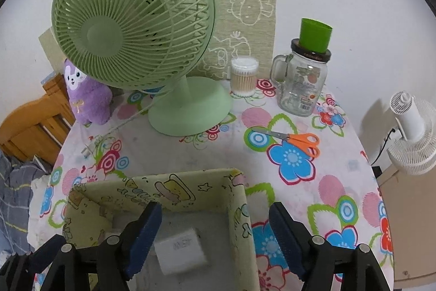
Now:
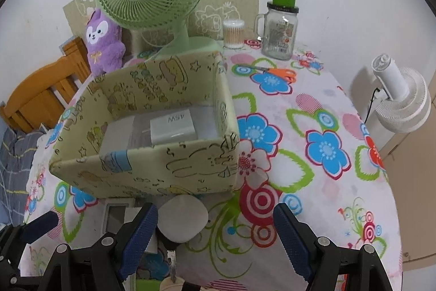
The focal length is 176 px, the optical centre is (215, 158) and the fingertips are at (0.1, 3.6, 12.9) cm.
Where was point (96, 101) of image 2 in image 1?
[84, 213]
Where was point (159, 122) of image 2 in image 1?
[164, 247]
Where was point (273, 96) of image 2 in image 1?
[294, 186]
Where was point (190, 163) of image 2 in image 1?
out of view
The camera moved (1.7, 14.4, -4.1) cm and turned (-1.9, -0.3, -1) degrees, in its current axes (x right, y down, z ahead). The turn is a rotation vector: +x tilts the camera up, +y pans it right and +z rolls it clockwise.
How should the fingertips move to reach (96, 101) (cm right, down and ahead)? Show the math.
Match in image 1: (84, 213)
Lens distortion: too large to triangulate
Depth ≈ 20.7 cm
Right of the camera ≈ -17.6 cm
Down from the camera ≈ -8.5 cm
From the fingertips = (right, down, depth) - fingertips = (-17.6, -8.5, 20.7) - (0.1, 3.6, 12.9) = (-17.7, -12.1, 7.8) cm
Between the fingers? no
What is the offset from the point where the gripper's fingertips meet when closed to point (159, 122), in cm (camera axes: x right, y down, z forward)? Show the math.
Match in image 1: (164, 247)
Lens distortion: too large to triangulate
Depth ≈ 21.8 cm
Right of the camera ≈ -7.3 cm
Down from the camera ≈ -4.8 cm
From the fingertips = (right, down, depth) - fingertips = (-7.3, -4.8, 21.8) - (0.1, 3.6, 12.9) = (-7.4, -8.4, 8.9) cm
Between the fingers? no
